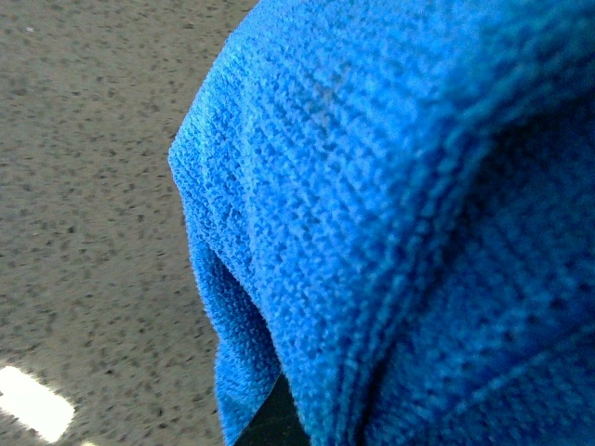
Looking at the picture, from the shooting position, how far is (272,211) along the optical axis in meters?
0.063

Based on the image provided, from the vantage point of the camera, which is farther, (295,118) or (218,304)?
(218,304)

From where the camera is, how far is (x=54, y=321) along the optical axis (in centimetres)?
13.8

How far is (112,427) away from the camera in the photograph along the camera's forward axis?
0.424 feet

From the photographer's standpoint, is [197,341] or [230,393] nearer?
[230,393]

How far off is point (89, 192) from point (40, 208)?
0.82 inches

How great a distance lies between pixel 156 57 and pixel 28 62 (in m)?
0.056

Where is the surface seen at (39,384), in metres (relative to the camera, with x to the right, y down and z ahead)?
(-0.094, 0.057, 0.134)

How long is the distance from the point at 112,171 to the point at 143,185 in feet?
0.049

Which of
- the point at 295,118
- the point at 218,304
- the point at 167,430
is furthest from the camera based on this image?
the point at 167,430

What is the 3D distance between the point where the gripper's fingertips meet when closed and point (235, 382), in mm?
35

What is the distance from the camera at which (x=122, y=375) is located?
13.3 cm

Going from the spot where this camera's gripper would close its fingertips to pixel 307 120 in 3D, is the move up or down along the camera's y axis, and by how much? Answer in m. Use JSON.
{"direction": "up", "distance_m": 0.040}

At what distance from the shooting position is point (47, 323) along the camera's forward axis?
0.453 feet

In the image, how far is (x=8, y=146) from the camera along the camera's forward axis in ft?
0.503

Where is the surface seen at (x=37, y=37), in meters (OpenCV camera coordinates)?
(-0.114, -0.084, 0.161)

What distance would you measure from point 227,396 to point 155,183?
0.085 m

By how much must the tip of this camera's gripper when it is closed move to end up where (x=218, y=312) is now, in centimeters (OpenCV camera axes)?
(-3.0, 0.1, 0.3)

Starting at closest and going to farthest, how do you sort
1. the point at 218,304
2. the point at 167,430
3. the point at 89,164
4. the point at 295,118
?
the point at 295,118 < the point at 218,304 < the point at 167,430 < the point at 89,164

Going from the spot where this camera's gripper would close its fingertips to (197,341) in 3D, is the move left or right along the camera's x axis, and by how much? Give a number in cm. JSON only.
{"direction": "left", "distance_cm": 4.4}

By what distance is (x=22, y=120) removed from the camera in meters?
0.155

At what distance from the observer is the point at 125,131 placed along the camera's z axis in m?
0.152

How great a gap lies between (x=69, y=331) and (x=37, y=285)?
22 millimetres

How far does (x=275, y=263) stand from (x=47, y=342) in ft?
0.399

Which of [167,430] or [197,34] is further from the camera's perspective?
[197,34]

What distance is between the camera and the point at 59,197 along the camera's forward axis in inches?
5.82

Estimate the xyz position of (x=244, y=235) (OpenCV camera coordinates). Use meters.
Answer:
(-0.011, 0.002, 0.076)
